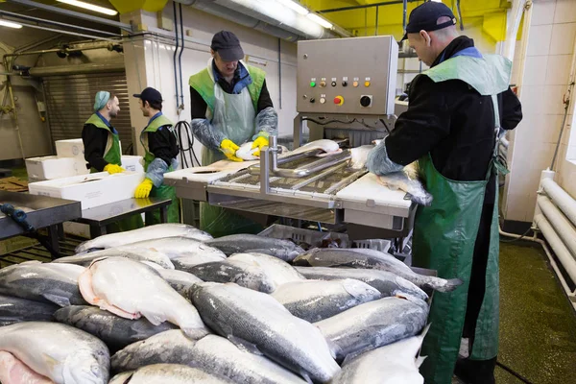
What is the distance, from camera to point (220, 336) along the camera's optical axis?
0.87 metres

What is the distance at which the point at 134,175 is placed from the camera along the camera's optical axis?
3.01 metres

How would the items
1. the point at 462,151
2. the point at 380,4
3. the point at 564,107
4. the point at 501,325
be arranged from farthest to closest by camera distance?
the point at 380,4 → the point at 564,107 → the point at 501,325 → the point at 462,151

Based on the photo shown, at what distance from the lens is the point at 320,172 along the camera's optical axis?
1.84 m

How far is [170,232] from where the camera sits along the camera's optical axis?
1.56 metres

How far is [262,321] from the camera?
2.81 feet

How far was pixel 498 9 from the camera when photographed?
739 cm

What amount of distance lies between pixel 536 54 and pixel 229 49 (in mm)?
3673

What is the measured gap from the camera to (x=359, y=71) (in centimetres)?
252

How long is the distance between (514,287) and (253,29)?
5.77 metres

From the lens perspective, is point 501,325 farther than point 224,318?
Yes

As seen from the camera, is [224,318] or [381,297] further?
[381,297]

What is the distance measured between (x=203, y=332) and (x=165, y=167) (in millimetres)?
2500

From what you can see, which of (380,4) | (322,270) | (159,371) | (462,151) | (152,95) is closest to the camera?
(159,371)

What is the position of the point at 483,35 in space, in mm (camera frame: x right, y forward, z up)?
(4610, 8469, 3704)

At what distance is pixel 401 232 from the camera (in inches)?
55.9

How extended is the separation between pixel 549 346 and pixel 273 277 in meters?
2.43

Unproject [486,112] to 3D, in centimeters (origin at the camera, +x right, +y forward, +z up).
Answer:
(86, 156, 35)

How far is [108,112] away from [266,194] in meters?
2.72

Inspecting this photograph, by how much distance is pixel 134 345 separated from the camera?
0.87m

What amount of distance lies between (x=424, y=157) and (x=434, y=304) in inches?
27.0

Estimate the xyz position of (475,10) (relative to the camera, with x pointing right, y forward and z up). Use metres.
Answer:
(3.87, 7.41, 3.75)

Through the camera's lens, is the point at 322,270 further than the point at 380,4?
No
